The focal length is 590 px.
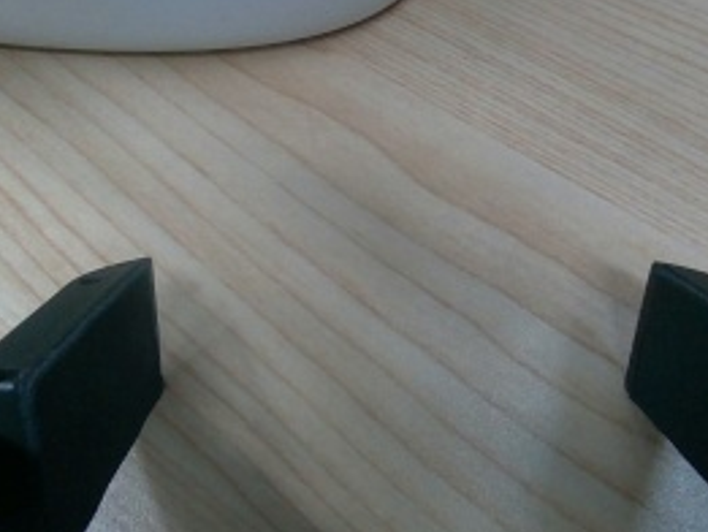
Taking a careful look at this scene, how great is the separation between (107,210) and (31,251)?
0.054 feet

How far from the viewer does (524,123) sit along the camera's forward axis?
13.1cm

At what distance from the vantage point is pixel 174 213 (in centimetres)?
11.8

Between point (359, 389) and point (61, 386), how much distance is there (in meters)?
0.052

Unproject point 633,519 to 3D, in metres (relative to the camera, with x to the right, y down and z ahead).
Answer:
(0.044, 0.040, 0.094)

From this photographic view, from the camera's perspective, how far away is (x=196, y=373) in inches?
4.07

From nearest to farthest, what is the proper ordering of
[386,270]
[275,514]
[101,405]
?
[101,405] → [275,514] → [386,270]

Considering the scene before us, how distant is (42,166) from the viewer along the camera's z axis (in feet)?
0.404

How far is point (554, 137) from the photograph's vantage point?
130 millimetres

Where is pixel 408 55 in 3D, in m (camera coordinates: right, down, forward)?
(0.013, -0.050, 0.140)

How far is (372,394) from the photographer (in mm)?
102

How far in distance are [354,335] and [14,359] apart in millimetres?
58

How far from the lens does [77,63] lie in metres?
0.137

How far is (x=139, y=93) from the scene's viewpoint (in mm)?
133

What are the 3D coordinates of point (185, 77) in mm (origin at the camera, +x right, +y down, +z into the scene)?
(-39, -44, 135)

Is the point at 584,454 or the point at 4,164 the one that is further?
the point at 4,164

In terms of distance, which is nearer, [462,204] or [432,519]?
[432,519]

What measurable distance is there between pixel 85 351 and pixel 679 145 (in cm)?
12.4

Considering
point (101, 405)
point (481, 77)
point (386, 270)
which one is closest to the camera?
point (101, 405)

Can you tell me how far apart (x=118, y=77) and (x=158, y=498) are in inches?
3.71

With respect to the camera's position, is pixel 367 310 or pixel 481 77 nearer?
pixel 367 310

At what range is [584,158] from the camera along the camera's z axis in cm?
12.7
